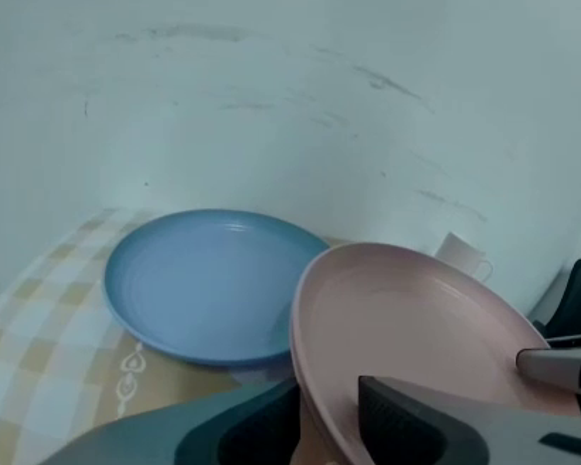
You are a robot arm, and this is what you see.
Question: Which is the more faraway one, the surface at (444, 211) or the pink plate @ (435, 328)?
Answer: surface at (444, 211)

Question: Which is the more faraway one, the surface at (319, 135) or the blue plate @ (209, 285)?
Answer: surface at (319, 135)

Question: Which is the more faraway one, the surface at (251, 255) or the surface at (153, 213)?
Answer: surface at (153, 213)

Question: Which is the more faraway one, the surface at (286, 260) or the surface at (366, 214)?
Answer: surface at (366, 214)

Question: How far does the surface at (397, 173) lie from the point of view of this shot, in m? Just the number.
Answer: 0.360

